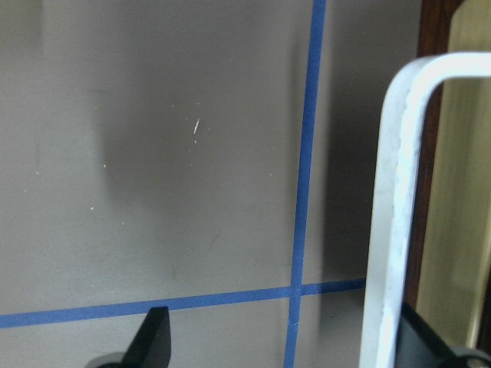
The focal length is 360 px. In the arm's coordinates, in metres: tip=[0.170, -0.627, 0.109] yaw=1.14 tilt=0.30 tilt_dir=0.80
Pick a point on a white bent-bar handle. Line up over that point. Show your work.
White bent-bar handle: pixel (413, 84)
Spot straight below the gripper: (221, 231)
Error right in the image ≈ 0.051 m
Error up in the image ≈ 0.098 m
Image right, in the arm's axes = (cos(yaw), sin(yaw)) = (cos(1.14), sin(1.14)) = (0.418, 0.909)
Image up, in the arm's axes = (-sin(yaw), cos(yaw)) = (-0.909, 0.418)
Move = error right × image right + error up × image up = 0.051 × (0.418, 0.909) + 0.098 × (-0.909, 0.418) = (-0.068, 0.087) m
New position = tip + move = (0.170, -0.627) + (-0.068, 0.087) = (0.102, -0.540) m
Length of the move = √((-0.068)² + 0.087²) = 0.110 m
Lined up to begin with (within 0.02 m)? 0.110 ≥ 0.02, so no
